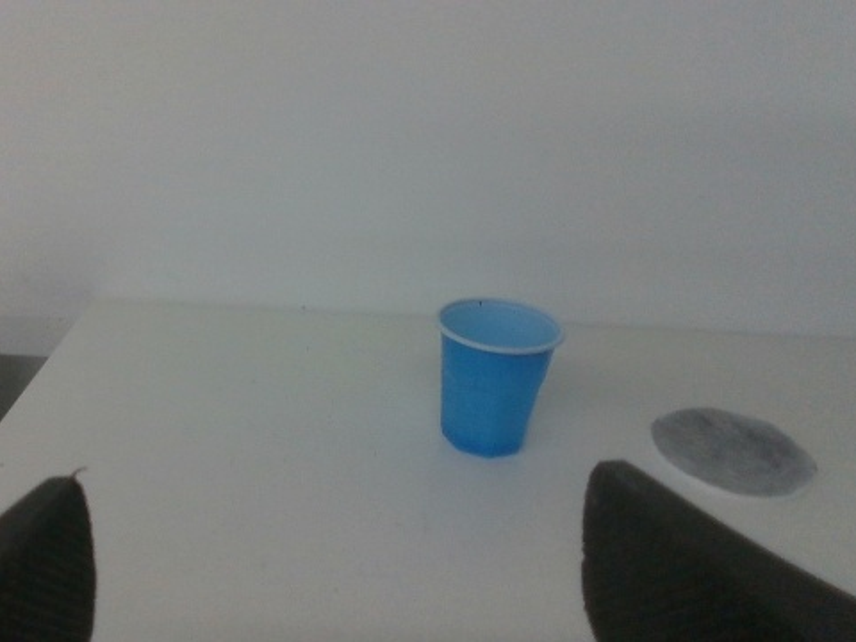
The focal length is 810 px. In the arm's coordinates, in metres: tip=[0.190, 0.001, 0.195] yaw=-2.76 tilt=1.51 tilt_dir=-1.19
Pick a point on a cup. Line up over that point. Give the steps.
Cup: pixel (496, 373)
Where the gripper would land: below the picture
Offset right in the picture ≈ 0.104 m
Offset up in the picture ≈ 0.290 m
Picture right, in the arm's axes = (cos(yaw), sin(yaw)) = (cos(-2.76), sin(-2.76)) = (-0.928, -0.372)
Picture up, in the arm's axes = (-sin(yaw), cos(yaw)) = (0.372, -0.928)
Move = offset right · picture right + offset up · picture up = 0.104 · (-0.928, -0.372) + 0.290 · (0.372, -0.928) = (0.011, -0.308) m
Goal = tip + move = (0.190, 0.001) + (0.011, -0.308) = (0.201, -0.307) m
Length of the move = √(0.011² + (-0.308)²) = 0.308 m
Lined up already (within 0.02 m)? 0.308 ≥ 0.02, so no
